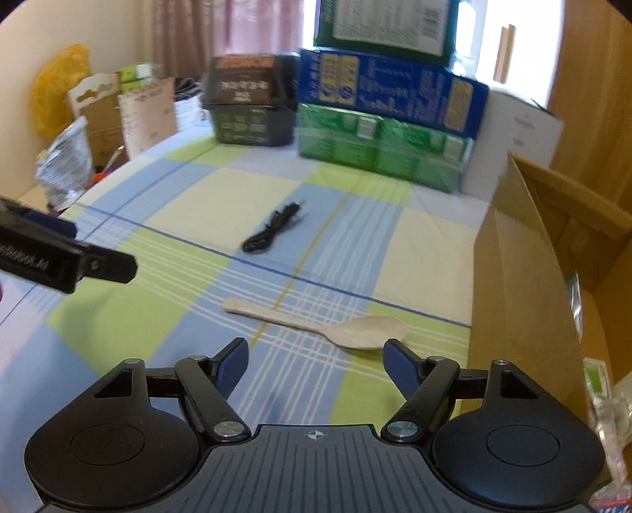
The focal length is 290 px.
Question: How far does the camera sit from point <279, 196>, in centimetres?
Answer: 36.9 cm

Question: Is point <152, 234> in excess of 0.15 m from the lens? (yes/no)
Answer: Yes

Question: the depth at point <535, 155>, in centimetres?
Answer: 32.1 cm

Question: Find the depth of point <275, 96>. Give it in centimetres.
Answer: 40.8 cm

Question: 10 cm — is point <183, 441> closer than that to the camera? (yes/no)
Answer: Yes

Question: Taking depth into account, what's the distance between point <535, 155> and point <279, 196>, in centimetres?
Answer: 38.2 cm

